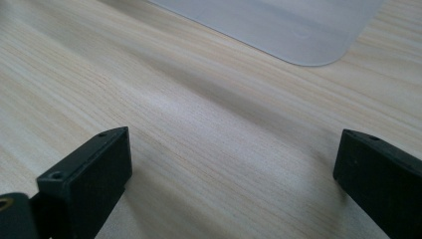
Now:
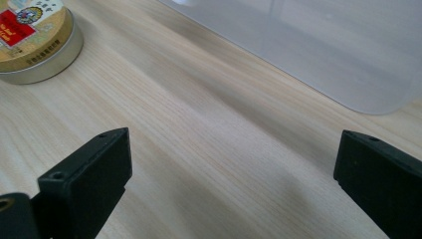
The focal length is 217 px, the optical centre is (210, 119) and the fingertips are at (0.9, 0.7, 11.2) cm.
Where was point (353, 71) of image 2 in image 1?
[292, 26]
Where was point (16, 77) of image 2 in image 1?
out of view
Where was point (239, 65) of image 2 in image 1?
[170, 29]
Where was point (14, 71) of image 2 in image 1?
out of view
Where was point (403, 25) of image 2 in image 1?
out of view
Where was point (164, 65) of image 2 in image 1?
[86, 35]
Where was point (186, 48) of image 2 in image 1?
[112, 16]
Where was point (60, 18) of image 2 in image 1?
out of view
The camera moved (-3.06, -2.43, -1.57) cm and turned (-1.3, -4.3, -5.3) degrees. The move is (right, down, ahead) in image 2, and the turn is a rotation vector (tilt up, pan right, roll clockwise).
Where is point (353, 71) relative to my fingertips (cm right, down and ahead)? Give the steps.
Match in image 1: (292, 26)
Lens distortion: small
Corrected for the turn = (292, 26) rotated by (1.3, 4.3, 5.3) degrees = (321, 26)
Shift in y = 26 − 71 = -45 px
Pixels from centre = 26 − 119 = -93 px
Depth = (focal length × move down − pixels from centre × move ahead) ÷ shift = (217 × (-2.43) − (-93) × (-1.57)) ÷ (-45) = (-527.31 − 146.01) ÷ (-45) = -673.32 ÷ (-45) = 15.0 cm
Right of the camera = (x − centre x) × depth ÷ focal length = (353 − 210) × 15.0 ÷ 217 = 9.9 cm
Down from the camera = (y − centre y) × depth ÷ focal length = (71 − 119) × 15.0 ÷ 217 = -3.3 cm
From the fingertips = (right, down, depth) − fingertips = (9.9, -3.3, 15.0) − (0.9, 0.7, 11.2) = (9.0, -4.0, 3.8) cm
Would closing now pinch that exact spot? no
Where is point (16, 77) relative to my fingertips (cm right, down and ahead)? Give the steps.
Match in image 1: out of view, so can't triangulate
Depth ≈ 14.4 cm
Right of the camera = (x − centre x) × depth ÷ focal length = (16 − 210) × 14.4 ÷ 217 = -12.9 cm
Down from the camera = (y − centre y) × depth ÷ focal length = (77 − 119) × 14.4 ÷ 217 = -2.8 cm
From the fingertips = (right, down, depth) − fingertips = (-12.9, -2.8, 14.4) − (0.9, 0.7, 11.2) = (-13.8, -3.5, 3.2) cm
Would closing now pinch that exact spot? no
